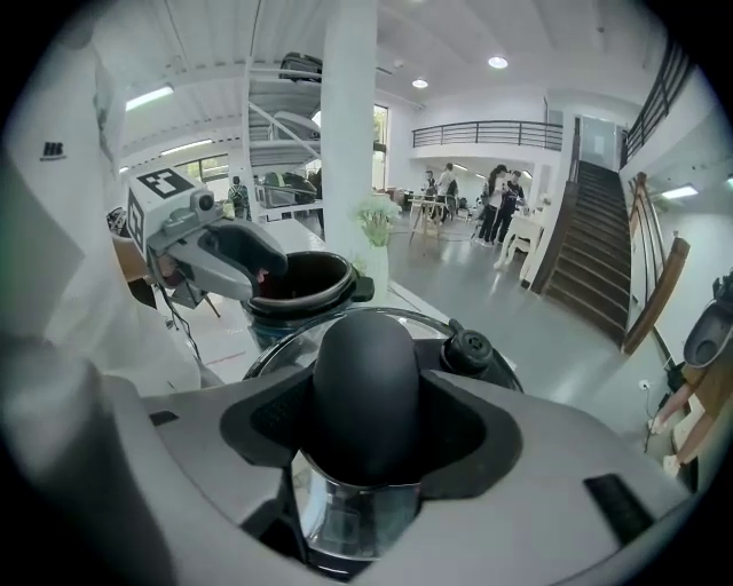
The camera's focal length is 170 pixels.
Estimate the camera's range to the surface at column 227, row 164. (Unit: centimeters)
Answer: About 371.3 centimeters
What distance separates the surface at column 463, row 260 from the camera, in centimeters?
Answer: About 246.4 centimeters
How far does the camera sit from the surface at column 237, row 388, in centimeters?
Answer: About 6.2 centimeters
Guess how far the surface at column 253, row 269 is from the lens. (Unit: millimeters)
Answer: About 186 millimeters
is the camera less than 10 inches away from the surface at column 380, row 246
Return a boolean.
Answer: False
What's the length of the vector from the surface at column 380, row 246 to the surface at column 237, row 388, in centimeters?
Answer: About 47.5 centimeters
